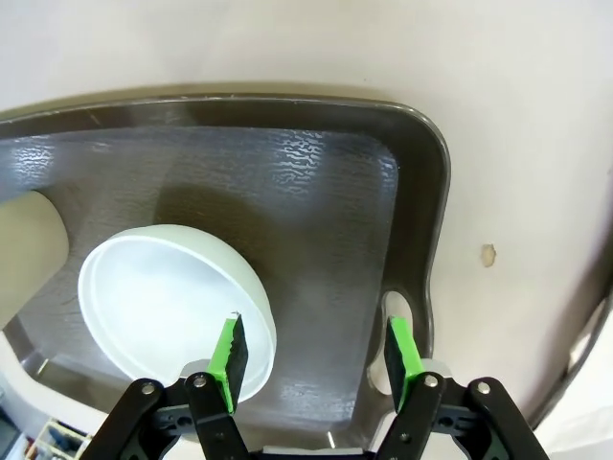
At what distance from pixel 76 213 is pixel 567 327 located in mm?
364

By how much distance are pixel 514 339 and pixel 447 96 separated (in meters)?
0.174

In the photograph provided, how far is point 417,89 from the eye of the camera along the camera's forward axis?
0.154 m

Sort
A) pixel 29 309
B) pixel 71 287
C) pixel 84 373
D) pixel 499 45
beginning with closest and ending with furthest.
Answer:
pixel 499 45 < pixel 71 287 < pixel 29 309 < pixel 84 373

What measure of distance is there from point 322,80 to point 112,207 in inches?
5.89

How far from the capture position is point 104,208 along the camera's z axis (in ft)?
0.657

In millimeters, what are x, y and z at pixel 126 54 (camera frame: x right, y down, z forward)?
(-102, -103, 159)

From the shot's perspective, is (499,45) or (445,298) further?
(445,298)

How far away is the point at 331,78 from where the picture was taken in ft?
0.515

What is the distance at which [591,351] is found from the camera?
170 millimetres

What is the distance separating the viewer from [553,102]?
143 millimetres

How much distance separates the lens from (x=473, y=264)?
0.626ft

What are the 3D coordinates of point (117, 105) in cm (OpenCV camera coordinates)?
(-9.6, -6.6, 14.9)

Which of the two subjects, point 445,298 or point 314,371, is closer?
point 445,298

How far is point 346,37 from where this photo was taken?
0.147 metres

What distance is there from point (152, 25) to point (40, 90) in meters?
0.101

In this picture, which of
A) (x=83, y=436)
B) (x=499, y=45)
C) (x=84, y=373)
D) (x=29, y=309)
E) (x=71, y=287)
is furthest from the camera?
(x=83, y=436)

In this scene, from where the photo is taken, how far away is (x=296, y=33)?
14.9 cm

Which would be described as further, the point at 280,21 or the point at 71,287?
the point at 71,287

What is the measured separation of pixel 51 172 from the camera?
19.3 centimetres

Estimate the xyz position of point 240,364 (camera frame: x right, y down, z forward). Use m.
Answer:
(-0.026, 0.050, 0.129)

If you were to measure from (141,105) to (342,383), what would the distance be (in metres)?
0.224

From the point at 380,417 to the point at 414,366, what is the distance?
5.74 inches
